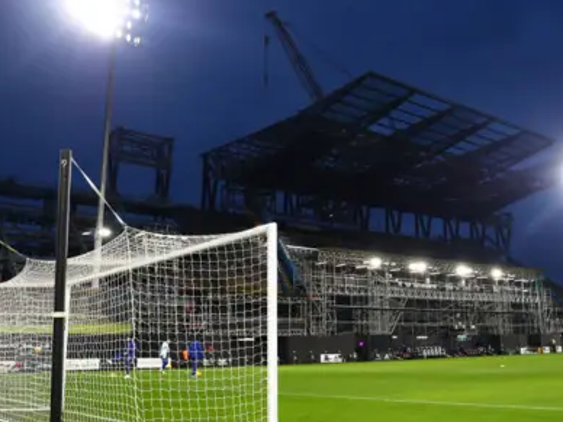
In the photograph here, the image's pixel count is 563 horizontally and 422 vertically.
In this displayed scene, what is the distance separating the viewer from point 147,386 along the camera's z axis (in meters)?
16.6

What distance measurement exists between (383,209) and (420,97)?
1048 inches

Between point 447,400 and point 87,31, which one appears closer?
point 447,400

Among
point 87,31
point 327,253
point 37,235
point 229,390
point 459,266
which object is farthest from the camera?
point 37,235

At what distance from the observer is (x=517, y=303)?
5522cm

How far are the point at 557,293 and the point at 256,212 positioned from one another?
42520 millimetres

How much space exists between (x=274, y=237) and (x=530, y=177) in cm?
6785

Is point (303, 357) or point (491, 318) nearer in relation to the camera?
point (303, 357)

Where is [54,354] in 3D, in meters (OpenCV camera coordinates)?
(-1.70, 1.09, 4.74)

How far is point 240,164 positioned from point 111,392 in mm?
51848

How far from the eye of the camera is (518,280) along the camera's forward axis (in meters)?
52.7

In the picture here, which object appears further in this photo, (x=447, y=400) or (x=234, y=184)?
(x=234, y=184)

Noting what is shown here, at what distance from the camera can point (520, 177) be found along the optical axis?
222 feet

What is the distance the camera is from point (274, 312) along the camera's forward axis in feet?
22.4

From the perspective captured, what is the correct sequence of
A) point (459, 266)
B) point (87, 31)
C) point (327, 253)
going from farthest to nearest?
point (459, 266) > point (327, 253) > point (87, 31)

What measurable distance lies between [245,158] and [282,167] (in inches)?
154

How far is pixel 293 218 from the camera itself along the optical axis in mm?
69022

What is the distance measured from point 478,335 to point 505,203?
35.4 meters

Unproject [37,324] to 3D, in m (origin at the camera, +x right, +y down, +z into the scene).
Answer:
(-5.13, 2.39, 13.28)

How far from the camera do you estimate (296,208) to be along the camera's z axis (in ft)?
230

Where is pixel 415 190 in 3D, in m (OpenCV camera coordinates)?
(16.55, -2.50, 71.44)

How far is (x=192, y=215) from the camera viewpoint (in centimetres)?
6509

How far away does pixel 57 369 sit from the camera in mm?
4748
